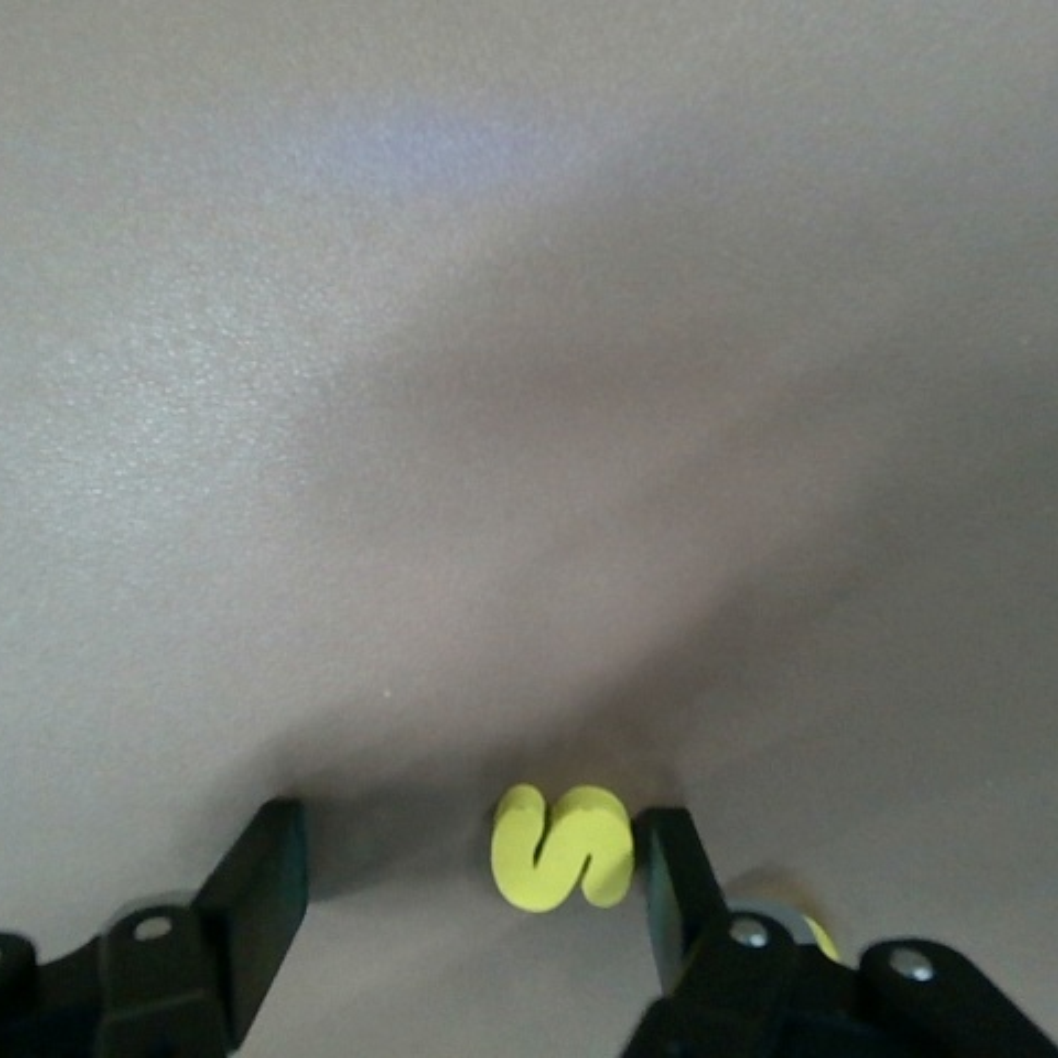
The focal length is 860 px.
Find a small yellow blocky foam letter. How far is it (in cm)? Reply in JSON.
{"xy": [545, 849], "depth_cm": 14.3}
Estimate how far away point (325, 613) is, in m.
0.14
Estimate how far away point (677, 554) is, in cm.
14.2
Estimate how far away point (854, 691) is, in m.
0.15
